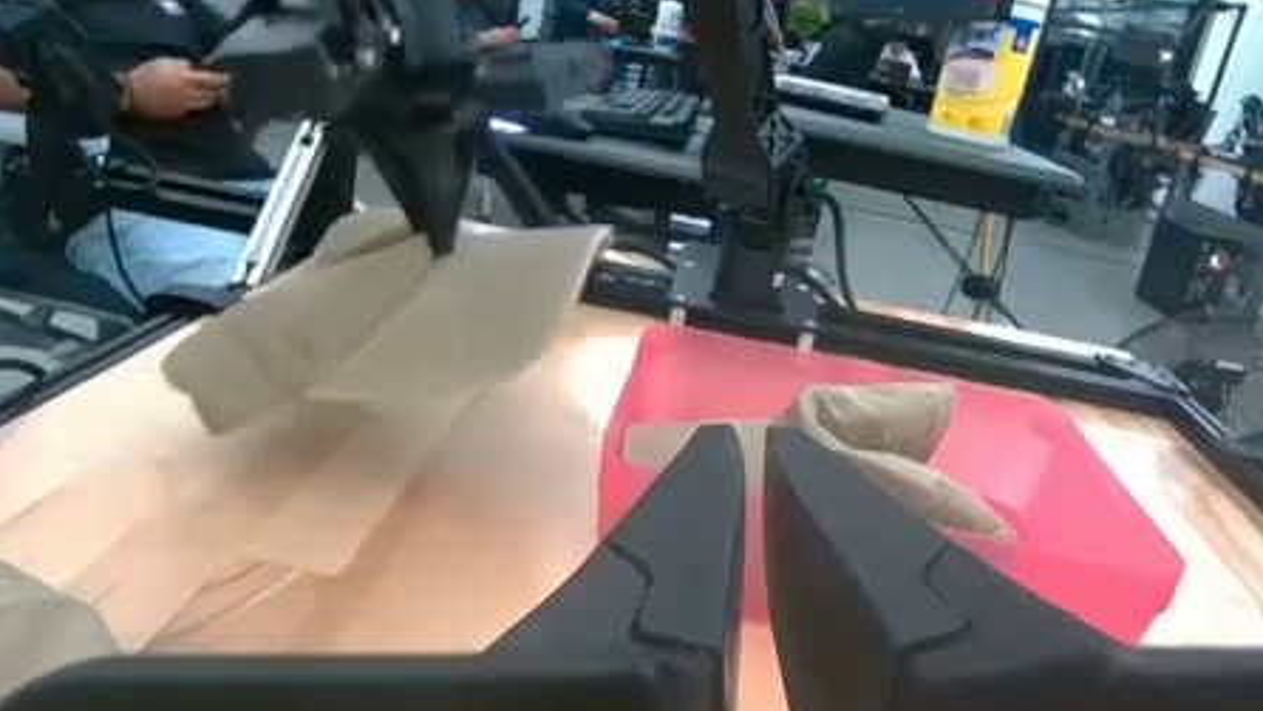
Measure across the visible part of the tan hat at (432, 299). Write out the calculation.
Physical span ~ 20.9 cm
Opposite edges: (186, 340), (585, 275)
Span in the image = sqrt((585 - 186)**2 + (340 - 275)**2) = 404 px
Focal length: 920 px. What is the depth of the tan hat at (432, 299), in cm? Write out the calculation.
Depth = focal length * physical span / span in the image = 920 * 20.9 / 404 = 47.6 cm
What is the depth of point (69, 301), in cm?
149.5
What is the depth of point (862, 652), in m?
0.070
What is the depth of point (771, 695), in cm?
36.5
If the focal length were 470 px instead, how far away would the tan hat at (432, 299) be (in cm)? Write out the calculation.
Depth = focal length * physical span / span in the image = 470 * 20.9 / 404 = 24.3 cm
